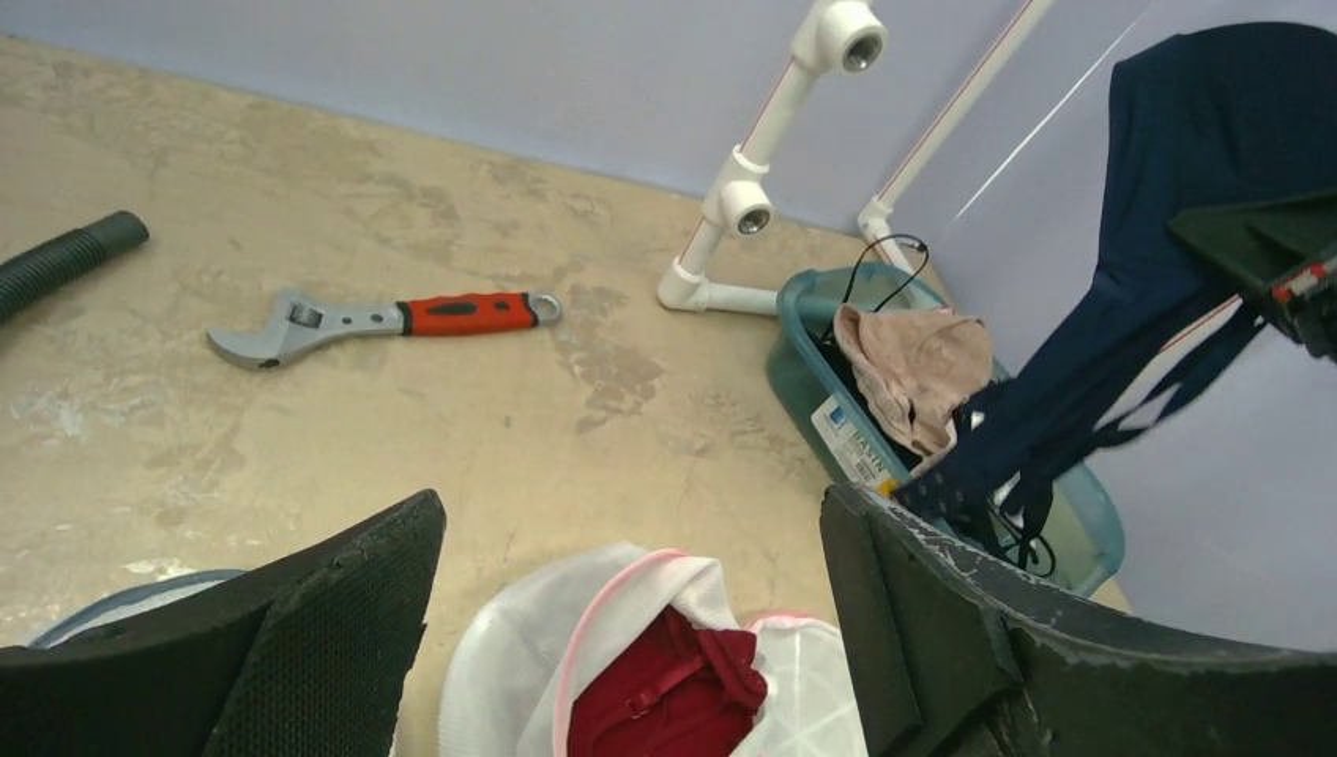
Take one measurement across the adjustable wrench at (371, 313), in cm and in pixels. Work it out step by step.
Actual size ~ 20.5 cm
Opposite edges: (209, 339), (503, 293)
Apparent size = sqrt((503 - 209)**2 + (339 - 293)**2) = 298 px
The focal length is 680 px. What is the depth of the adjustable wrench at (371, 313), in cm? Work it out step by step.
Distance = focal length * actual size / apparent size = 680 * 20.5 / 298 = 46.8 cm
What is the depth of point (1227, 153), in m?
0.357
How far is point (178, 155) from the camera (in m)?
0.520
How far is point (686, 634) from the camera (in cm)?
39.1
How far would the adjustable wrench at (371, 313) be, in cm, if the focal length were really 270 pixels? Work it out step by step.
Distance = focal length * actual size / apparent size = 270 * 20.5 / 298 = 18.6 cm
